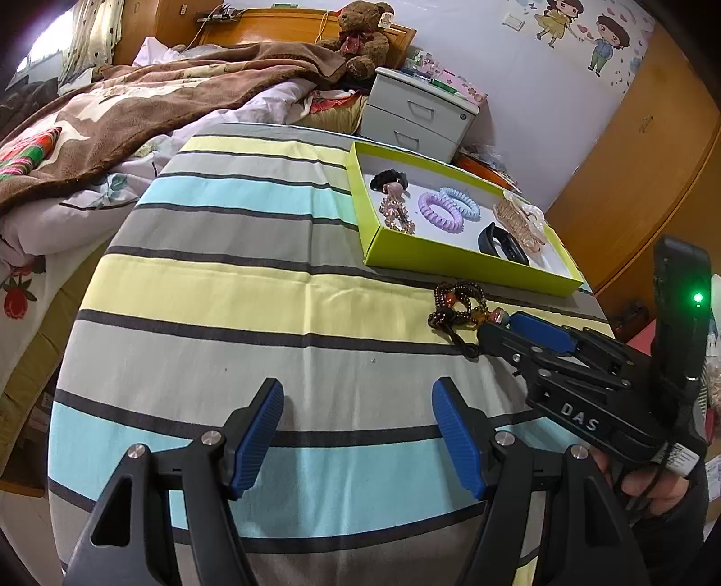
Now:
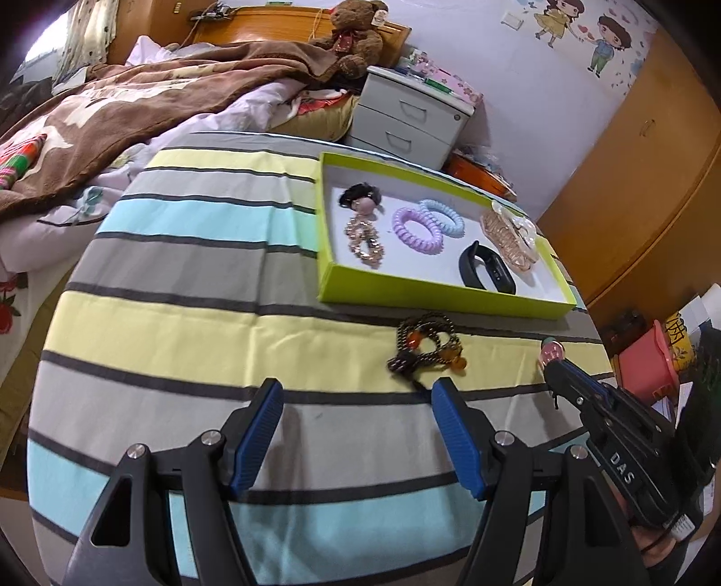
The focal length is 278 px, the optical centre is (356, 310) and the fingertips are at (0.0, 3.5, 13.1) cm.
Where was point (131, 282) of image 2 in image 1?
[181, 245]
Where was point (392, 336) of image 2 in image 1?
[429, 297]
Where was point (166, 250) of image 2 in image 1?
[215, 219]
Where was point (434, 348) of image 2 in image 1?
[466, 309]
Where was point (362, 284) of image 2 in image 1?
[406, 249]
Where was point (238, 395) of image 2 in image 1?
[297, 342]
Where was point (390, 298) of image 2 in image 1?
[427, 264]
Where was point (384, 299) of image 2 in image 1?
[422, 265]
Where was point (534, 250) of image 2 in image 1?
[543, 234]
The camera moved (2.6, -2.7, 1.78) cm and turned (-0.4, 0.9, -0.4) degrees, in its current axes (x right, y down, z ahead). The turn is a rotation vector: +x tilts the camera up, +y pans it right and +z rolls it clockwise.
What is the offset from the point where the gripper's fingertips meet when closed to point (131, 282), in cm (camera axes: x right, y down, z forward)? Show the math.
Same point in image 1: (181, 245)
Lens distortion: too large to triangulate
Estimated depth: about 13.6 cm
Right of the camera: about -14.6 cm
Down from the camera: about -1.8 cm
Offset = (right, down, depth) - fingertips = (-14.6, -1.8, 13.6) - (0.0, 3.5, 13.1) = (-14.6, -5.3, 0.5) cm
If I closed now, would that point be between the fingertips? no
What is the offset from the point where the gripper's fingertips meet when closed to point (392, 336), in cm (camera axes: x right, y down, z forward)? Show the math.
Same point in image 1: (429, 297)
Lens distortion: small
Corrected for the turn = (429, 297) rotated by (0.4, -0.9, 0.4) degrees = (424, 296)
Disparity in y = 296 - 336 = -40 px
Pixels from centre = 296 - 310 = -14 px
Depth = (focal length * move down - pixels from centre * move ahead) / disparity = (278 * (-2.7) - (-14) * 1.78) / (-40) = (-750.6 - (-24.92)) / (-40) = -725.68 / (-40) = 18.1 cm
Right of the camera = (x - centre x) * depth / focal length = (392 - 356) * 18.1 / 278 = 2.3 cm
Down from the camera = (y - centre y) * depth / focal length = (336 - 310) * 18.1 / 278 = 1.7 cm
Offset = (right, down, depth) - fingertips = (2.3, 1.7, 18.1) - (0.0, 3.5, 13.1) = (2.3, -1.8, 5.0) cm
If I closed now, would that point be between the fingertips? no
